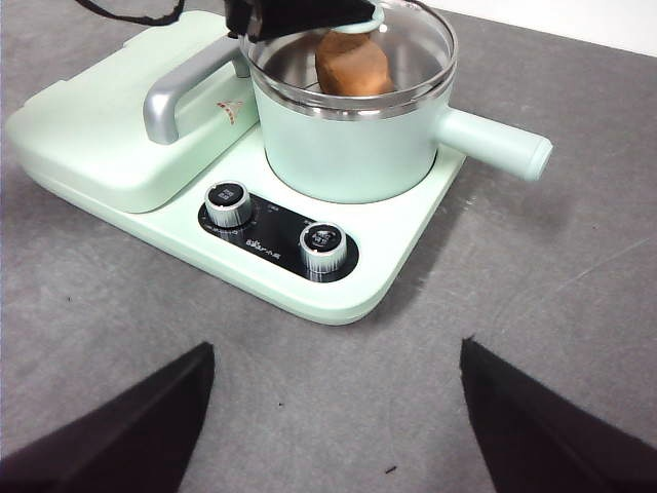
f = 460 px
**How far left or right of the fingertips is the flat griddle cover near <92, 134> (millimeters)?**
left 197 millimeters

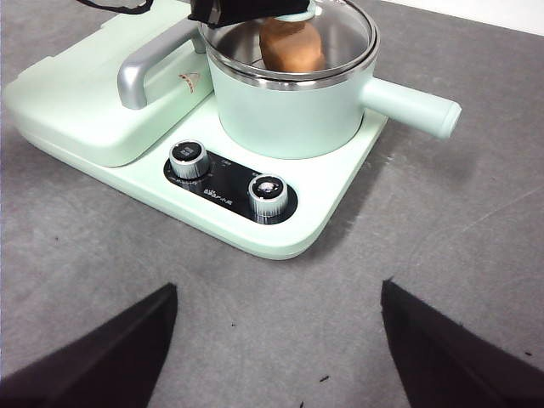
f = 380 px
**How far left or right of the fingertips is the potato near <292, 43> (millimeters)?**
right 12 millimeters

